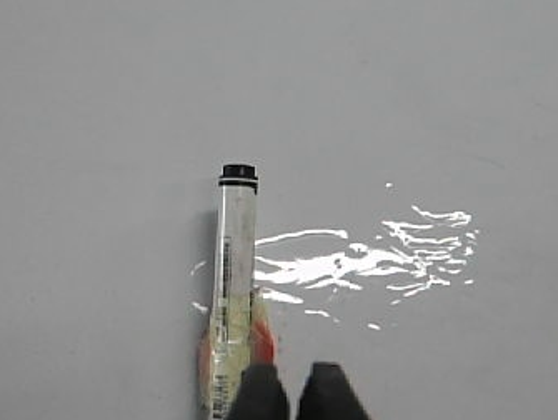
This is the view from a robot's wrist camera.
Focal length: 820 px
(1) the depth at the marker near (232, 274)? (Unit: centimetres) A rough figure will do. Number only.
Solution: 33
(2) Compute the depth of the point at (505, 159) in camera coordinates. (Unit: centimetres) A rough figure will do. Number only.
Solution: 36
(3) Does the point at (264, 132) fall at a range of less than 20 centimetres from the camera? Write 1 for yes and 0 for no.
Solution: 0
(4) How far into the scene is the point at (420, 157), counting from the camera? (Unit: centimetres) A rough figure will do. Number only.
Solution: 36
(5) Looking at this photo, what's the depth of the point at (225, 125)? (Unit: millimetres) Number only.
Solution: 347
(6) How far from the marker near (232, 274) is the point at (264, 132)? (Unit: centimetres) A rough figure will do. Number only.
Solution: 6
